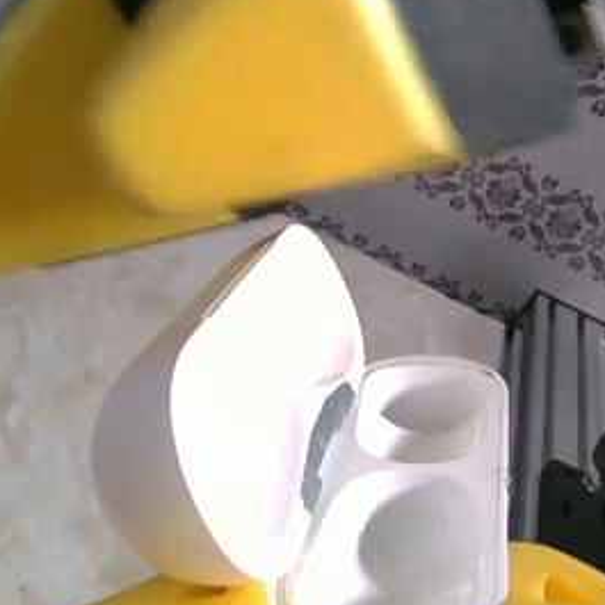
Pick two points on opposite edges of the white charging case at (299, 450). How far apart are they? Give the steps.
Physical size: about 3.7 cm
Endpoints: (155, 340), (499, 603)
Size in the image = sqrt((499 - 155)^2 + (603 - 340)^2) = 433 px
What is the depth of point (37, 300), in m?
0.551
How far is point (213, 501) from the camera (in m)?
0.072
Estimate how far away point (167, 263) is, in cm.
63.1
